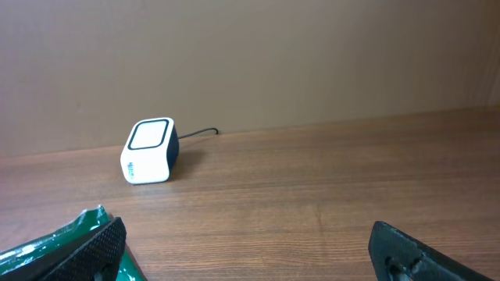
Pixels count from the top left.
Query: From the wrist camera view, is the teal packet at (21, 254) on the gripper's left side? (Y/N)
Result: Y
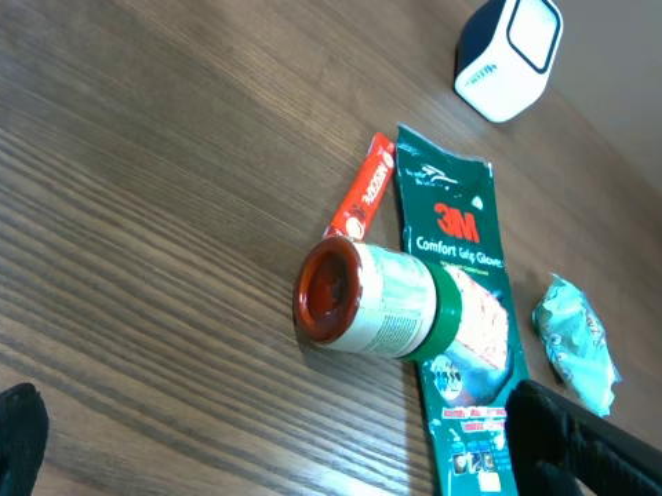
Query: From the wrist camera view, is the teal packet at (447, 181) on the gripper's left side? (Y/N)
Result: N
